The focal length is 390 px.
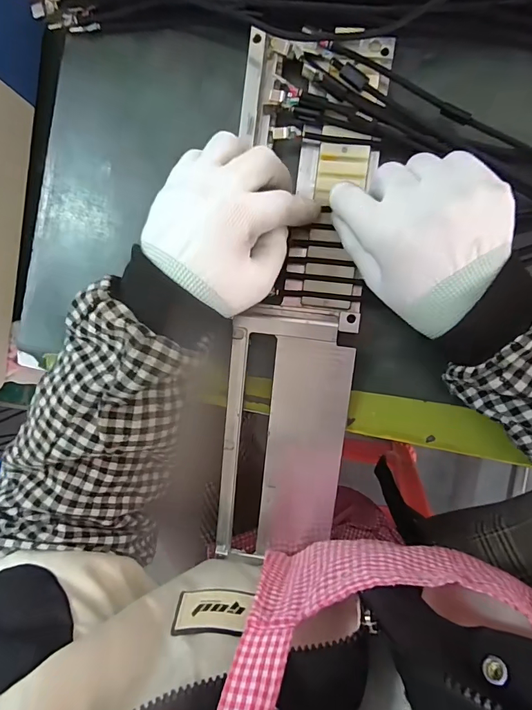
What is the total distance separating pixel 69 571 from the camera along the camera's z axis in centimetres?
23.7

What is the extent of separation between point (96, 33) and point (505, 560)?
0.551 metres

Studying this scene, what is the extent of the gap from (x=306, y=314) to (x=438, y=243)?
0.330 feet

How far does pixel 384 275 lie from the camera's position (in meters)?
0.222

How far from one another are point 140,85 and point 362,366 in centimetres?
26.5

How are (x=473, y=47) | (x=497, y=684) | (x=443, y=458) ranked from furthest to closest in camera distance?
(x=443, y=458) > (x=473, y=47) > (x=497, y=684)

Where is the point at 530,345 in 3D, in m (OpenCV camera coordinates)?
(0.136, -0.005, 0.203)

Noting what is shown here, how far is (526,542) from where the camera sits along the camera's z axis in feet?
1.159

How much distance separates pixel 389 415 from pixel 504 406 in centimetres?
7.4

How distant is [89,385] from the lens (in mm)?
213

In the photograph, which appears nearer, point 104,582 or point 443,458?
point 104,582

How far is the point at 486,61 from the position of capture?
0.854 ft

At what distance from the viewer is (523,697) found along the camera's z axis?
0.532 feet

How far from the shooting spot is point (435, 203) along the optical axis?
0.658 ft

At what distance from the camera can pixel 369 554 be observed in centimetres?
22.9

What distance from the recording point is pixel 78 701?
0.165 m

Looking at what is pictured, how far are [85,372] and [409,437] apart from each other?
21.6 cm

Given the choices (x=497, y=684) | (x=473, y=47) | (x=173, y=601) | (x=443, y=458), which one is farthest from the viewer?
(x=443, y=458)

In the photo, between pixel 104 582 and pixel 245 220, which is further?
pixel 104 582

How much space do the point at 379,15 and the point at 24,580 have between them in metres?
0.410

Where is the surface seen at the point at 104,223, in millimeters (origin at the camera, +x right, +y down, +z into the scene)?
(-122, -100, 300)

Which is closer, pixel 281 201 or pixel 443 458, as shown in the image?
pixel 281 201

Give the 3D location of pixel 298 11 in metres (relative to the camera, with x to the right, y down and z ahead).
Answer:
(0.021, -0.226, 0.260)
